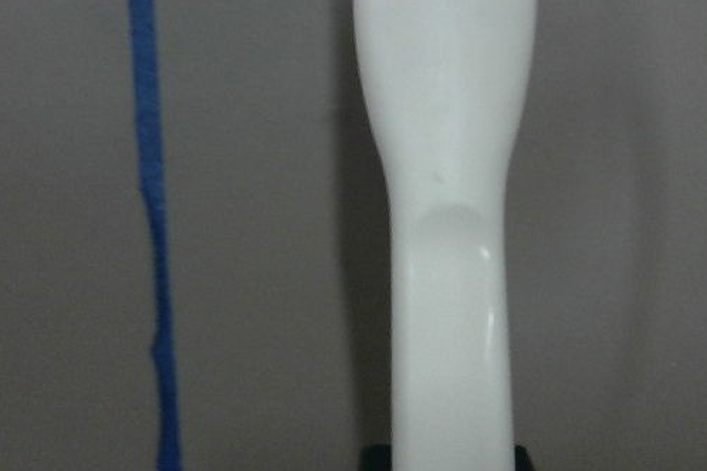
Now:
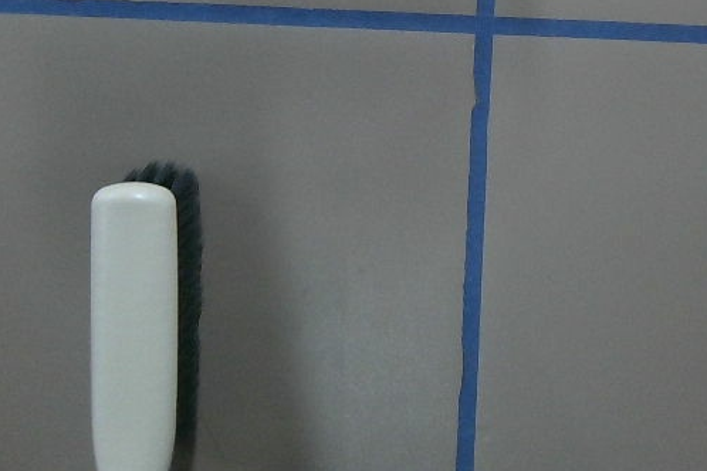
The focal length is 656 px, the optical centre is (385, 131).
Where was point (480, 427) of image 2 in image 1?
out of view
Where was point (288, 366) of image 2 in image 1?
out of view
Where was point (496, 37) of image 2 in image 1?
out of view
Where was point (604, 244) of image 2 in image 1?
out of view
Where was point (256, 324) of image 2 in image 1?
out of view
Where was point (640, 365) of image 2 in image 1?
out of view
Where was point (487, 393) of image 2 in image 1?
out of view
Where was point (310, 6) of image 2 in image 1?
out of view
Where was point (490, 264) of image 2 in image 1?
out of view
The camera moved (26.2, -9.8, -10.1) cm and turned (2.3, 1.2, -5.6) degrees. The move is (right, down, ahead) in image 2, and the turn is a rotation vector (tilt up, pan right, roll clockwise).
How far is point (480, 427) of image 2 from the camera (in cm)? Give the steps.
Match in image 1: out of view, so can't triangulate
Depth ≈ 36.8 cm
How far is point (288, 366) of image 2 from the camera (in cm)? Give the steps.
Match in image 1: out of view, so can't triangulate
Depth ≈ 36.4 cm
